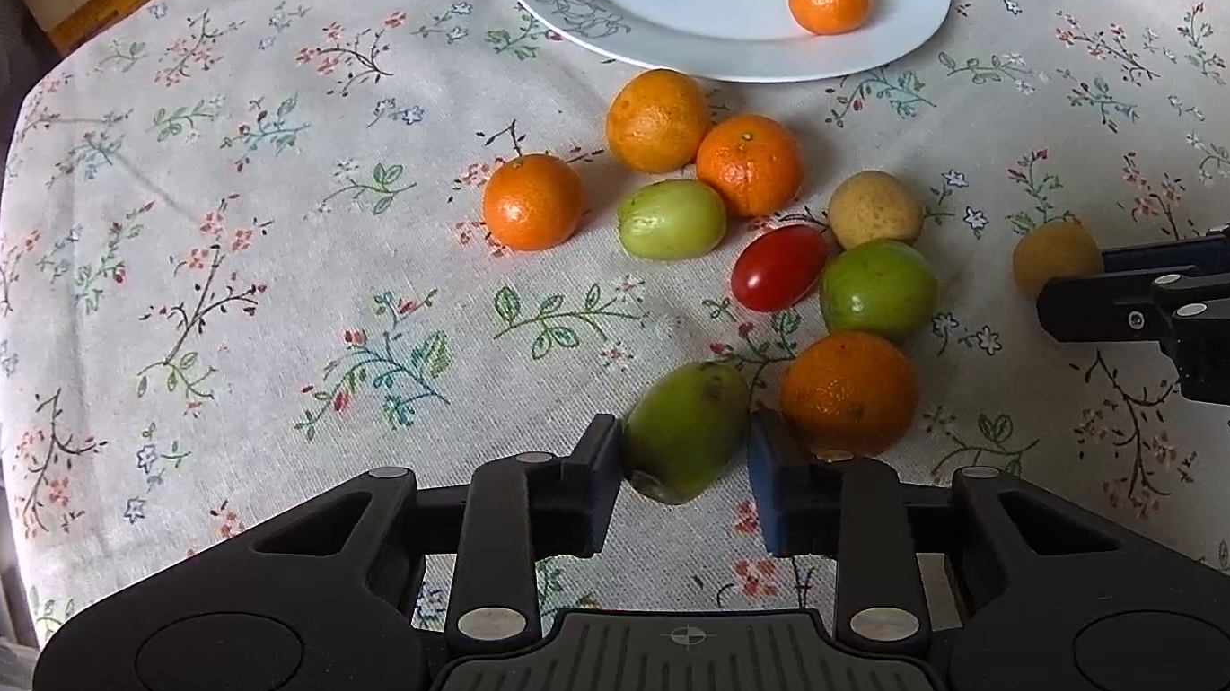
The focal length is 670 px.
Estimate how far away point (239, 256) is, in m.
0.197
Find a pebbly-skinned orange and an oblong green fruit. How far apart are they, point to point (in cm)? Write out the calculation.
Pebbly-skinned orange: at (851, 390), depth ≈ 15.3 cm
Oblong green fruit: at (687, 440), depth ≈ 14.3 cm
Difference across the image ≈ 4.0 cm
Depth difference = 15.3 - 14.3 = 1.0 cm
Distance = sqrt(difference across the image^2 + depth difference^2) = sqrt(4.0^2 + 1.0^2) = 4.1 cm
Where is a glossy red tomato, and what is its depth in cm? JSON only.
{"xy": [779, 266], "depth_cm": 18.5}
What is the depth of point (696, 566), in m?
0.153
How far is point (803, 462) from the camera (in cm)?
11.3
